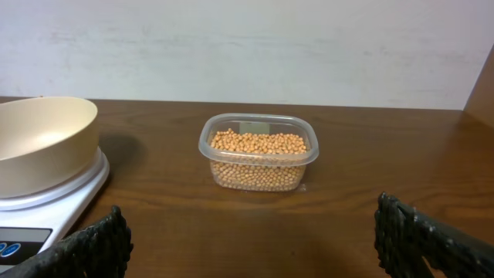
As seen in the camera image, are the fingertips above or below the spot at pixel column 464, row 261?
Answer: above
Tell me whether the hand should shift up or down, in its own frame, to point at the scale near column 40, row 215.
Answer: down
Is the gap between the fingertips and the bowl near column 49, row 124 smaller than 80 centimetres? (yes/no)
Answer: yes
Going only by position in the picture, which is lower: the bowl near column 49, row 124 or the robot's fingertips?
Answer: the robot's fingertips
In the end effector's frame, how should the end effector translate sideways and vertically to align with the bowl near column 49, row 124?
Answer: left: 29.3 centimetres, then down: 6.4 centimetres
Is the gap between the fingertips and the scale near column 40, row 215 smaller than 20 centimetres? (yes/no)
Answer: no
